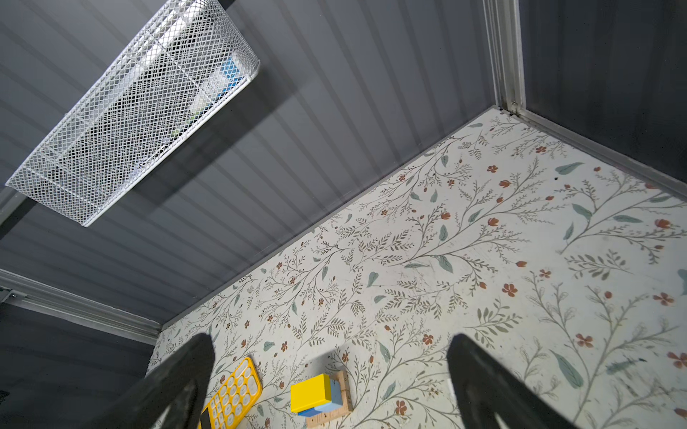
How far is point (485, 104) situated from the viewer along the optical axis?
0.550 metres

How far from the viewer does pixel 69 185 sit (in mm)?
378

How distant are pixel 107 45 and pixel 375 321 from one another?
0.596 metres

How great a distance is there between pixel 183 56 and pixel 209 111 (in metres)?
0.078

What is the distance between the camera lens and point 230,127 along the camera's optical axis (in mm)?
480

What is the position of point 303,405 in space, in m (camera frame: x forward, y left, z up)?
(0.336, 0.039, -0.258)

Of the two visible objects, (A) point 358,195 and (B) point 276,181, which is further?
(A) point 358,195

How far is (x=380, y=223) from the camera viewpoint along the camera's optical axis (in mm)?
519

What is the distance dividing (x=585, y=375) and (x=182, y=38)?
0.617 meters

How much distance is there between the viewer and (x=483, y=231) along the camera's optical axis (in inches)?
15.34

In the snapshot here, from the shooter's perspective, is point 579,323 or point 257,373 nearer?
point 579,323

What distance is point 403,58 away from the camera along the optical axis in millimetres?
460

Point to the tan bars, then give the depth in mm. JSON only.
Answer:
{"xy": [345, 392], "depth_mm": 360}

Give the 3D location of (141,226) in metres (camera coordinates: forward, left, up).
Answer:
(0.582, 0.458, -0.039)

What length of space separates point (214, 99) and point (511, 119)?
544mm

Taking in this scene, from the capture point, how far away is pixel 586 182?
13.63 inches

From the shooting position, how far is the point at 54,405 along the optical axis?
1.865ft

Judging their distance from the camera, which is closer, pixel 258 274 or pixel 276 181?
pixel 276 181
